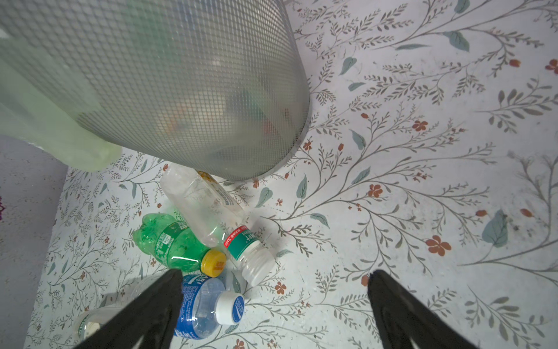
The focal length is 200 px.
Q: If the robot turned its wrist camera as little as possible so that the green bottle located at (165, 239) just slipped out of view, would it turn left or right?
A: right
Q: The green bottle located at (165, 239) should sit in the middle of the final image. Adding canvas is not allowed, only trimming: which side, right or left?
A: right
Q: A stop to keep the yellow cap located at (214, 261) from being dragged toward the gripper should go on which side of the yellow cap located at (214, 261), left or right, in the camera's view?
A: right
